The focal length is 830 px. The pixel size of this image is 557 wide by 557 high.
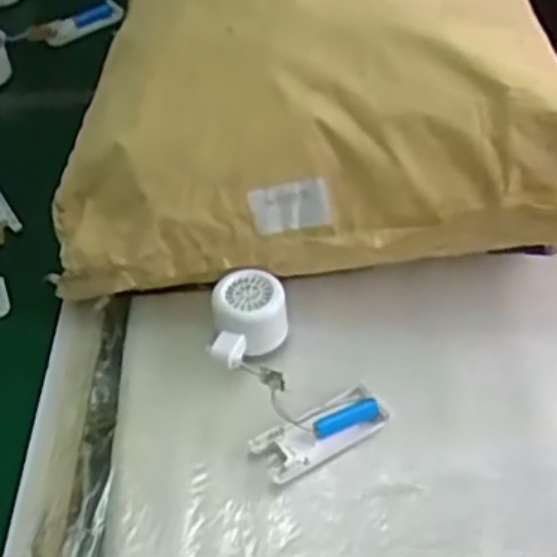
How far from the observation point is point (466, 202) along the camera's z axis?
0.613m

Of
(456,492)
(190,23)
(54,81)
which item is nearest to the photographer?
(456,492)

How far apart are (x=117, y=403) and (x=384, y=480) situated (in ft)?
0.696

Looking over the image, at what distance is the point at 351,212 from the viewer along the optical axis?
2.071 ft

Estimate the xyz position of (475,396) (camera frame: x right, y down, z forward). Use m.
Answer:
(0.151, 0.091, 0.638)

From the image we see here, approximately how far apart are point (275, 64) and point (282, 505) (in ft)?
1.039

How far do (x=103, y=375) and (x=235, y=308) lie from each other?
0.123 metres

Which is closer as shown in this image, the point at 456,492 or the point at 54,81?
the point at 456,492

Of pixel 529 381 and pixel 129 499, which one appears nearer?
pixel 129 499

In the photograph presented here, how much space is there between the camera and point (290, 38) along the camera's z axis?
620mm

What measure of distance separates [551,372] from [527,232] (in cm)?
11.0

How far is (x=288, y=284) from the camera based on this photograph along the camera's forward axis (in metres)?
0.675

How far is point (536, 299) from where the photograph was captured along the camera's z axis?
0.704 meters

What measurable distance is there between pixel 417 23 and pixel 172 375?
322 millimetres

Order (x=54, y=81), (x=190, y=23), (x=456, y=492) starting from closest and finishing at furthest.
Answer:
(x=456, y=492) < (x=190, y=23) < (x=54, y=81)

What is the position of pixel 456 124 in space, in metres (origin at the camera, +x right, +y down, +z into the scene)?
(0.125, -0.108, 0.592)

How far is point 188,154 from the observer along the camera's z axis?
0.630 metres

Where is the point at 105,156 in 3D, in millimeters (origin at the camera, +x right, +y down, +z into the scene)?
(-134, -95, 640)

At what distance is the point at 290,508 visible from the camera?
568 mm

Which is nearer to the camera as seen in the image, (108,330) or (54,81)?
(108,330)

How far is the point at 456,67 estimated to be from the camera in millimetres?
600

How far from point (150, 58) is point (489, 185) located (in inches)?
11.08

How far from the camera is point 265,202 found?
2.048ft
